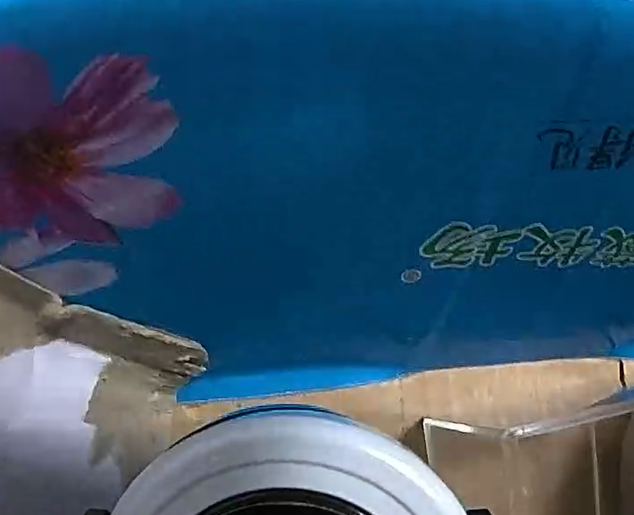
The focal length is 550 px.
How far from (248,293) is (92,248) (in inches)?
1.56

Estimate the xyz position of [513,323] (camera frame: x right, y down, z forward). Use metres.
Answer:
(0.059, 0.018, 0.156)

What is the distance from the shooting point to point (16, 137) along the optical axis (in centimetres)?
8.1

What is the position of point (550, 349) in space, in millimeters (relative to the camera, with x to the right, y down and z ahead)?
(77, 28, 168)

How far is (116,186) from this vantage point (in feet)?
0.32

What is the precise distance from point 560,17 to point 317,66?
0.04 meters

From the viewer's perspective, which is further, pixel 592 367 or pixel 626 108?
pixel 592 367

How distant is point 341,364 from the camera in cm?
16.1

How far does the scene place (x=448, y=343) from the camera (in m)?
0.16

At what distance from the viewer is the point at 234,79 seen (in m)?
0.08

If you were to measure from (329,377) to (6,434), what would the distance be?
0.09m

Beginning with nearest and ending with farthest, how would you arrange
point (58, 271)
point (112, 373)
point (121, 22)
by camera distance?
point (121, 22), point (58, 271), point (112, 373)

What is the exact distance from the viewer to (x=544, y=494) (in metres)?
0.16

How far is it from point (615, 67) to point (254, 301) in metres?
0.10

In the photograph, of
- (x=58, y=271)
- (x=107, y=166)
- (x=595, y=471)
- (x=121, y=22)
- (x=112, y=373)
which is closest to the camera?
(x=121, y=22)

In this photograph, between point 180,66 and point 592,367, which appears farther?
point 592,367

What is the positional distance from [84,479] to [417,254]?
0.10 metres

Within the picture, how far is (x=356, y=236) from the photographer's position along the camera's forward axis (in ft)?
0.39

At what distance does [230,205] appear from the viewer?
106mm

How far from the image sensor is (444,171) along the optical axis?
0.344 feet

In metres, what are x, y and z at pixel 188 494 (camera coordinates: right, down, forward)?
(-0.022, 0.039, 0.084)

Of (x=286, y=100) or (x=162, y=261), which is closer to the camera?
(x=286, y=100)

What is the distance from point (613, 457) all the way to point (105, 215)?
0.17 m
